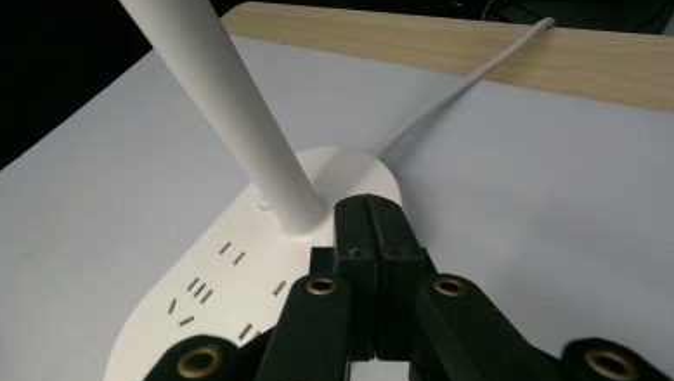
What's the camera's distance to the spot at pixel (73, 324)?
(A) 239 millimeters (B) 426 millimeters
A
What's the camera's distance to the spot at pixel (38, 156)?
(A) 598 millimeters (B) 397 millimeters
B
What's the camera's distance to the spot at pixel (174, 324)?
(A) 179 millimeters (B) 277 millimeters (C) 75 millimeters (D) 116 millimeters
A
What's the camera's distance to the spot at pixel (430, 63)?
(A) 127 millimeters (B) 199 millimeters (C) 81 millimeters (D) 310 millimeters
D
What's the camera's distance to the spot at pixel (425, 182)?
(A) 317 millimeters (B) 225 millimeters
B
